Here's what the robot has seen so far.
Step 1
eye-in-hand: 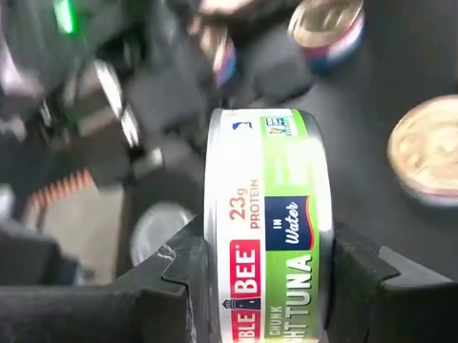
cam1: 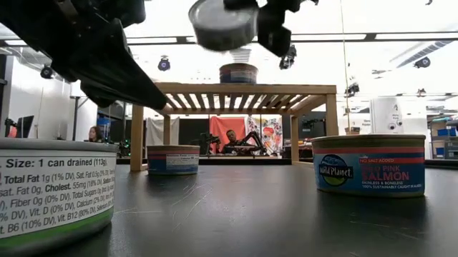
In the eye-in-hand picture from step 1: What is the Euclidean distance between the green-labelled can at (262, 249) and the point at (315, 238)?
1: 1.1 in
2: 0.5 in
2
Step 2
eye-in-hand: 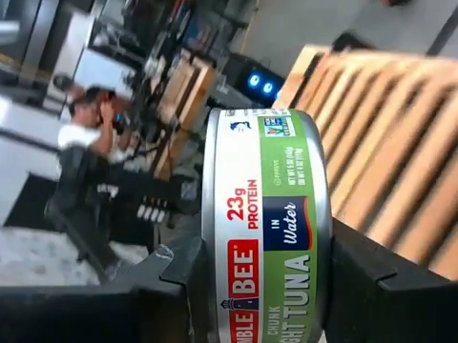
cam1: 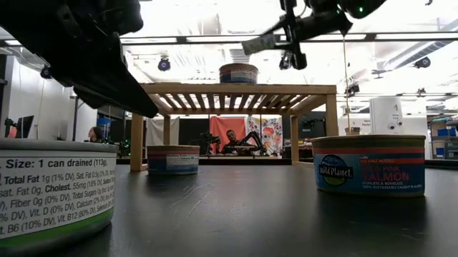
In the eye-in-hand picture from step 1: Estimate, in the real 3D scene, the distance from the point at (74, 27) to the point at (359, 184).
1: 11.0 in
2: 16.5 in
1
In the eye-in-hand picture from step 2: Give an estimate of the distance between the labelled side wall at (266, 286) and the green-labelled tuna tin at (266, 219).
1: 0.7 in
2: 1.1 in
1
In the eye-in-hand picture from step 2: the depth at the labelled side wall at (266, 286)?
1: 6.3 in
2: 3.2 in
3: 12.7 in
2
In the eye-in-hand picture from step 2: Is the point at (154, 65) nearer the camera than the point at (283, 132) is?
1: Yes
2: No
2
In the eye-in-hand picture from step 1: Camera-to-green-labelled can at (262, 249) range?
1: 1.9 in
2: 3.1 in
2
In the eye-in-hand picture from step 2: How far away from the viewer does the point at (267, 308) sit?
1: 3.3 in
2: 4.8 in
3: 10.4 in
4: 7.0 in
1
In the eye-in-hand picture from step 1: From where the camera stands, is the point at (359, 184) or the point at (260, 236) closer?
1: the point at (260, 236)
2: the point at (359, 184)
1
